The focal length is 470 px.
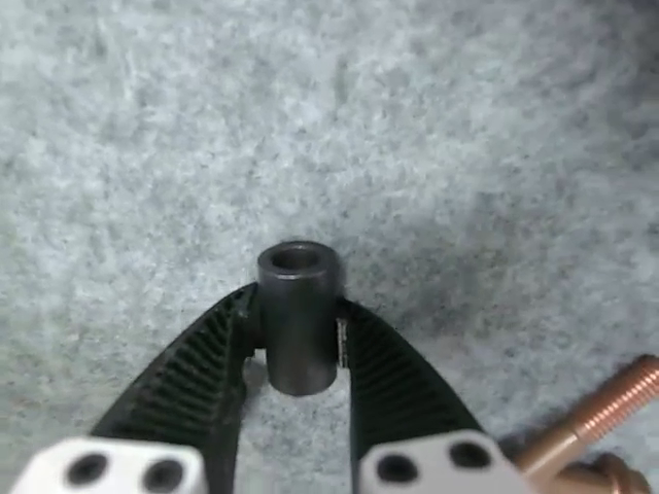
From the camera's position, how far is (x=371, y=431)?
0.085 metres

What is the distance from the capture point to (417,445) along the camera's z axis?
78 mm

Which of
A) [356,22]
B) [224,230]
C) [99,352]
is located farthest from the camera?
[99,352]

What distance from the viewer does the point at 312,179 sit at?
4.18 inches

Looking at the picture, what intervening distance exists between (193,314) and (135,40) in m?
0.068

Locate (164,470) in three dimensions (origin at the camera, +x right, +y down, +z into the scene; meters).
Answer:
(-0.025, 0.037, 0.075)

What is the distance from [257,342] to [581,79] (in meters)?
0.092

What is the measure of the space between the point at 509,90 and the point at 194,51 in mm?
64

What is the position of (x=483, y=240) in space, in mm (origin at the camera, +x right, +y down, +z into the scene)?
(38, 0, 110)

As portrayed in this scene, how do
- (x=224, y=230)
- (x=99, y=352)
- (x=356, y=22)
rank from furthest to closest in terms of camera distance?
(x=99, y=352) > (x=224, y=230) > (x=356, y=22)

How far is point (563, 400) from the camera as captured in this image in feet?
0.422

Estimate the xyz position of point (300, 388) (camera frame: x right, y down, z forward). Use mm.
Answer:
(-6, 38, 120)

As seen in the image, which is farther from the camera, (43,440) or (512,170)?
(43,440)

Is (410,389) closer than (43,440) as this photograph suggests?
Yes

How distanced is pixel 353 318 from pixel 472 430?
4.3 cm

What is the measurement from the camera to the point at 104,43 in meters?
0.096

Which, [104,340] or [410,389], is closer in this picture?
[410,389]

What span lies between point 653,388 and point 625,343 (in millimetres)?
14

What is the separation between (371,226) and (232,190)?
0.034m

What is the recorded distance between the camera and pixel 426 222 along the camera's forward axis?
4.30 inches

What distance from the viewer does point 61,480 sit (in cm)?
7.1

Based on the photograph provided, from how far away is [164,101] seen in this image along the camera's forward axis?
0.101 m

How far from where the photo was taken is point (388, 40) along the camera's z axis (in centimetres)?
9.2
